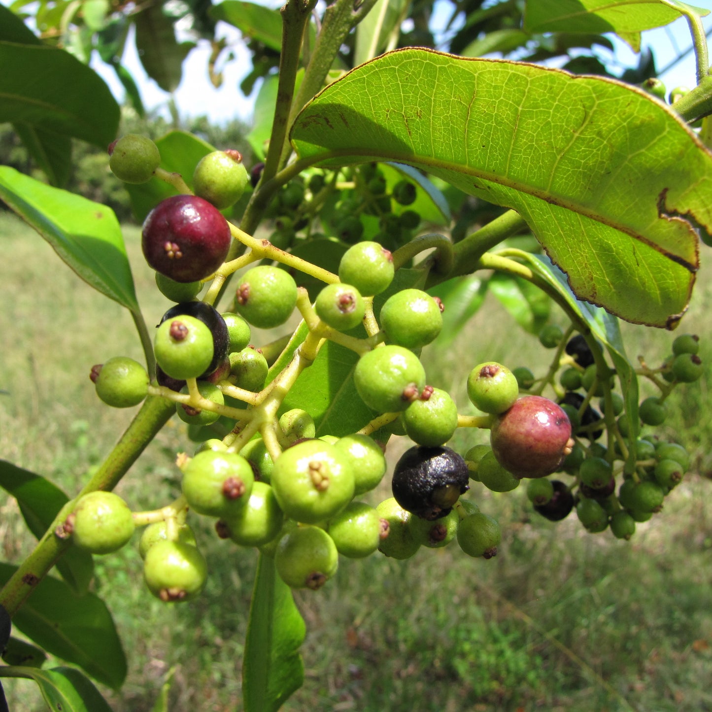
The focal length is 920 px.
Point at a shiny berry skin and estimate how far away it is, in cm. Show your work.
Pixel: (185, 238)
Edge pixels: (143, 227), (228, 249)
Apparent size = √((228 - 143)² + (249 - 227)²) = 88 px
Real size ≈ 1.0 cm
Distance from the camera = focal length · real size / apparent size = 920 · 1.0 / 88 = 10.5 cm
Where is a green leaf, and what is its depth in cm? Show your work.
Pixel: (539, 162)
Edge pixels: (339, 80), (710, 230)
Apparent size = √((710 - 339)² + (230 - 80)²) = 400 px
Real size ≈ 4.8 cm
Distance from the camera = focal length · real size / apparent size = 920 · 4.8 / 400 = 11.0 cm
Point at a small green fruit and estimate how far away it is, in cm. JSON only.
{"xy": [100, 523], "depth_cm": 10.0}
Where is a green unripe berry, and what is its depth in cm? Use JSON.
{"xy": [313, 481], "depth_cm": 9.5}
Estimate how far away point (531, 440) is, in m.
0.112
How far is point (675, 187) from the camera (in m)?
0.101
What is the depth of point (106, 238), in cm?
14.5
